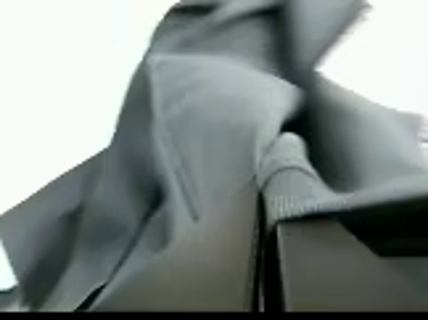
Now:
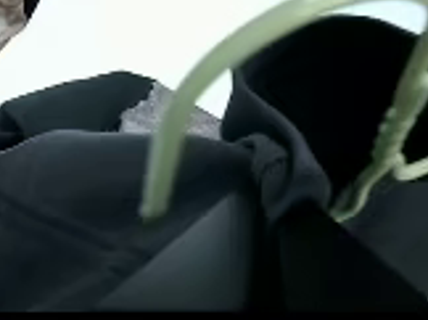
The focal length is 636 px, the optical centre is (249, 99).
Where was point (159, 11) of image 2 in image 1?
out of view
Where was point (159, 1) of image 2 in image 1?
out of view
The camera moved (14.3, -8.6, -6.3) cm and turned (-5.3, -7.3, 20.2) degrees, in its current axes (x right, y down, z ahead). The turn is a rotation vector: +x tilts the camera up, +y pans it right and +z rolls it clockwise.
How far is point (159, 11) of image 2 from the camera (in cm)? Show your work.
Same point in image 1: out of view, so can't triangulate
Depth ≈ 51.8 cm
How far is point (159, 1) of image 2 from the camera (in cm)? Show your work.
Same point in image 1: out of view, so can't triangulate
Depth ≈ 51.9 cm
